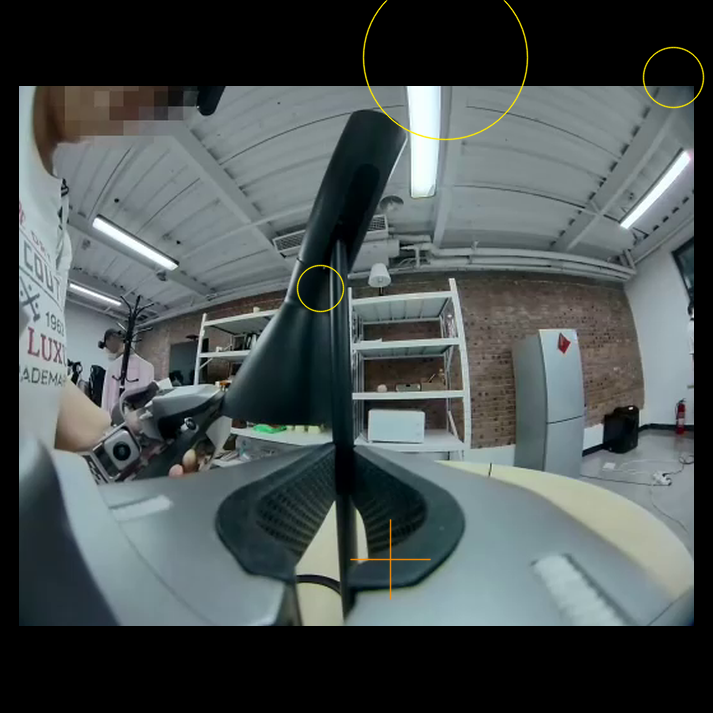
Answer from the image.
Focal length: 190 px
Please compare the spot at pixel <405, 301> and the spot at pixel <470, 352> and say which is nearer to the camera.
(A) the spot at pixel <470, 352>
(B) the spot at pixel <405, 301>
(B)
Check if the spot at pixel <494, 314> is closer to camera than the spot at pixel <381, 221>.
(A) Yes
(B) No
(B)
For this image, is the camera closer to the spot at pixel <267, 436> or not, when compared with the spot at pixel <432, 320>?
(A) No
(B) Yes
(B)
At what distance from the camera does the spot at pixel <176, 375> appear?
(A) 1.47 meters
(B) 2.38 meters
(B)
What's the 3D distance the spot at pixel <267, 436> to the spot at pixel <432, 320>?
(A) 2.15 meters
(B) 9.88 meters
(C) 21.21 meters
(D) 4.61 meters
(A)
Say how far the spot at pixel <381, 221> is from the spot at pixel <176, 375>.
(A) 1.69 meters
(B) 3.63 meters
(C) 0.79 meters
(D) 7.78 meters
(B)
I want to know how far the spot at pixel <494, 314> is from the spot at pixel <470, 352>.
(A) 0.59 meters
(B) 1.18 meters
(A)
